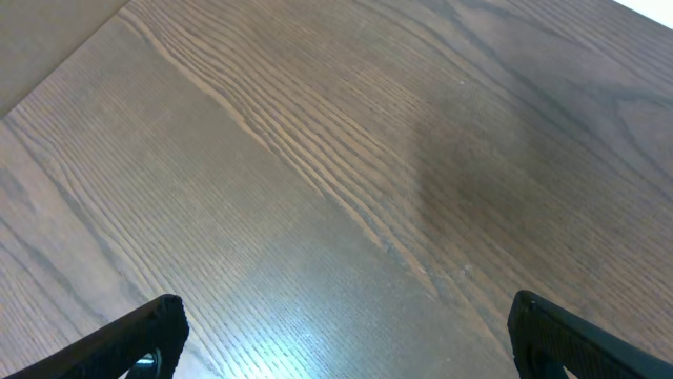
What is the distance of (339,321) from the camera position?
0.304 m

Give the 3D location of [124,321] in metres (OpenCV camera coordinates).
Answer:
(-0.050, 0.030, 0.079)

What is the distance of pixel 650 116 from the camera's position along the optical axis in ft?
1.027

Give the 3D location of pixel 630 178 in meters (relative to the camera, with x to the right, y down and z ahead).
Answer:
(0.260, -0.011, 0.301)

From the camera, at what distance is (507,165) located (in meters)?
0.319

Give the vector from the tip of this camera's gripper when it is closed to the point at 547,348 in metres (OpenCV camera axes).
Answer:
(0.046, 0.001, -0.022)

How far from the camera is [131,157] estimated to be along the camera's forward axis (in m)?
0.378

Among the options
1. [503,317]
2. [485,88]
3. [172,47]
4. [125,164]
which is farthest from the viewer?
[172,47]

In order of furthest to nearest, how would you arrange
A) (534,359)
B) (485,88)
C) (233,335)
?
(485,88)
(233,335)
(534,359)

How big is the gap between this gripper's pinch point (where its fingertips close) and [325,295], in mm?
226

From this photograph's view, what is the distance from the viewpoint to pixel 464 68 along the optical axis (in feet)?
1.151

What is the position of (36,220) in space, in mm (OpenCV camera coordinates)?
(-334, 33, 373)

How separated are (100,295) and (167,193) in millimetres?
120

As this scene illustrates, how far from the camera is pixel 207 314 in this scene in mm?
321

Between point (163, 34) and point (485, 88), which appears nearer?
point (485, 88)

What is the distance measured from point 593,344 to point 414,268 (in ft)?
0.811

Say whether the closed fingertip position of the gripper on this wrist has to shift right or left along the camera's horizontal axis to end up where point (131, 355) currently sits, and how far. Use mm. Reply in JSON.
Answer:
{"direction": "left", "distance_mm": 48}

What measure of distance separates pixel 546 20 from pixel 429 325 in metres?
0.329

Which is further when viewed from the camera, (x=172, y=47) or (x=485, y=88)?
(x=172, y=47)

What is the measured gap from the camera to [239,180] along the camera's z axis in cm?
35.3

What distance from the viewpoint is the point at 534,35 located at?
0.350 meters

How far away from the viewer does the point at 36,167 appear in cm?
39.1

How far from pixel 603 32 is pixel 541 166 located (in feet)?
0.526

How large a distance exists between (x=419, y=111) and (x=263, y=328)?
10.16 inches

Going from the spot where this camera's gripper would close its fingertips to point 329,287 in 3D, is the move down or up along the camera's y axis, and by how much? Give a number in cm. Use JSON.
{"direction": "down", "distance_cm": 5.6}

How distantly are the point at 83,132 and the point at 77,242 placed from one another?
0.130 metres
